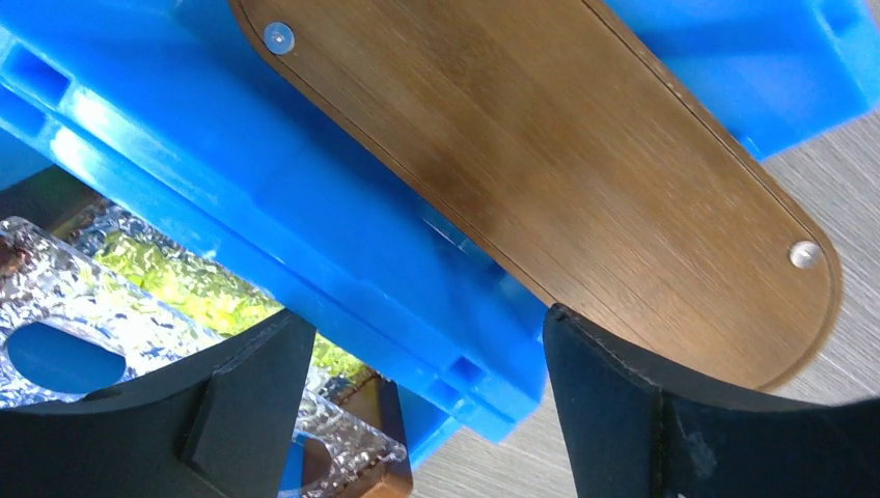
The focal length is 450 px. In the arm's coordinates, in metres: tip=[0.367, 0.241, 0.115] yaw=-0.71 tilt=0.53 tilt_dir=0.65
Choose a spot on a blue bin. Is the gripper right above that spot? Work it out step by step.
Blue bin: pixel (144, 98)
Where the gripper would land: (425, 309)
Gap right in the picture ≈ -0.072 m
Gap up in the picture ≈ 0.067 m
Picture right, in the arm's axes = (cos(yaw), sin(yaw)) = (cos(-0.71), sin(-0.71)) = (0.758, -0.652)
Picture up, in the arm's axes = (-sin(yaw), cos(yaw)) = (0.652, 0.758)
Move = gap right · picture right + gap up · picture up = -0.072 · (0.758, -0.652) + 0.067 · (0.652, 0.758) = (-0.011, 0.098) m
New position = tip + move = (0.367, 0.241) + (-0.011, 0.098) = (0.356, 0.339) m
Distance to move = √((-0.011)² + 0.098²) = 0.099 m
Lined up (within 0.02 m)? 0.099 ≥ 0.02, so no
